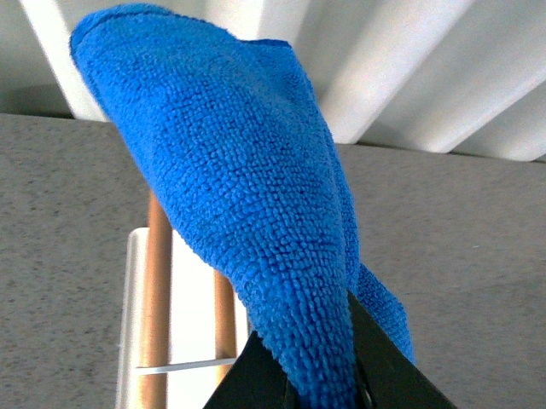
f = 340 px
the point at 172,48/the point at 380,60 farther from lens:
The point at 380,60
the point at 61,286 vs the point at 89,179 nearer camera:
The point at 61,286
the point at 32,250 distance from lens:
30.1 cm
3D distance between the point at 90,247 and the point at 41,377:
10.9 cm
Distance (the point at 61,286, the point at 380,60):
35.7 cm
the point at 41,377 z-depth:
26.3 cm
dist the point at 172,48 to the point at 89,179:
28.9 cm
